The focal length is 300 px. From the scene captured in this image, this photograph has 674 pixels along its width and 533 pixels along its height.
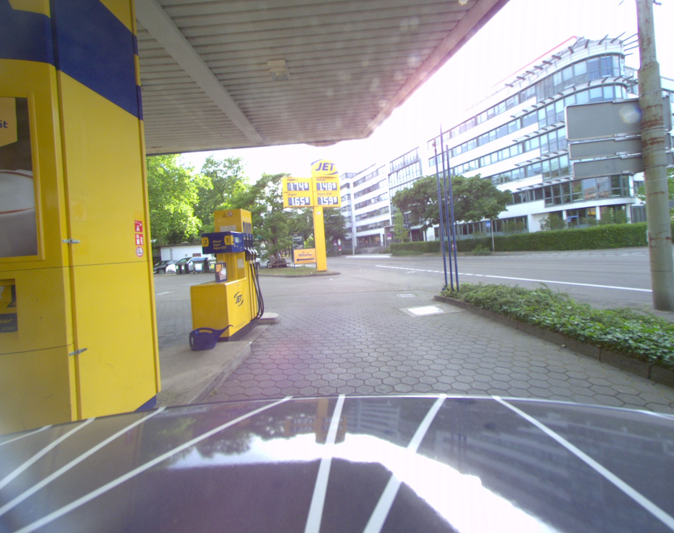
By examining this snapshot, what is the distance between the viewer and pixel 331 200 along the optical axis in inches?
823

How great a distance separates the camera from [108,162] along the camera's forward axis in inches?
94.7

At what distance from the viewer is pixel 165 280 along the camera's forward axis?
2318 cm

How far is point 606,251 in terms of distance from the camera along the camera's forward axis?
22.8 meters

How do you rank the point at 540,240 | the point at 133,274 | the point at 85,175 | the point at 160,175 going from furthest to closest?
the point at 160,175, the point at 540,240, the point at 133,274, the point at 85,175

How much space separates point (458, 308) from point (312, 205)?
49.0ft

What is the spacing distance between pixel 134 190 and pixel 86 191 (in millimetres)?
514

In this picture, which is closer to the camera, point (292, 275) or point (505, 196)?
point (292, 275)

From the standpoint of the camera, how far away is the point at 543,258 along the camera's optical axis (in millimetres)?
20909

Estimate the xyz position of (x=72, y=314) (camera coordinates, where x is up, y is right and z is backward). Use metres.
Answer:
(-0.32, -1.77, -2.08)

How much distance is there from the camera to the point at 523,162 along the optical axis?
3594cm

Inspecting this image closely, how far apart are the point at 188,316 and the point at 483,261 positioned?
22541mm

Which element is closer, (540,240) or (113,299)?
(113,299)

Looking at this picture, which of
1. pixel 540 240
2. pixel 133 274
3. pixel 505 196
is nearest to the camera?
pixel 133 274

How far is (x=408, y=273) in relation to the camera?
61.6 ft

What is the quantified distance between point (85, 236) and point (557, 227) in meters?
38.3

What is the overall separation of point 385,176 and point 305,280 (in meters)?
54.0

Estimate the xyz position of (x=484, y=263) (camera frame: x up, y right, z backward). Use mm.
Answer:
(226, 10482, -21000)

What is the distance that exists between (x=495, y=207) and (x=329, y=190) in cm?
1699

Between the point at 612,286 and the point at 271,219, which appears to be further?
the point at 271,219

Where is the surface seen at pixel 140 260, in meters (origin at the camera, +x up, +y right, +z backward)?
(0.06, -1.74, -2.70)

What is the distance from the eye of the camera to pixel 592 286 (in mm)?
10101

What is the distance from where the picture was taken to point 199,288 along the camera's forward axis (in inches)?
659
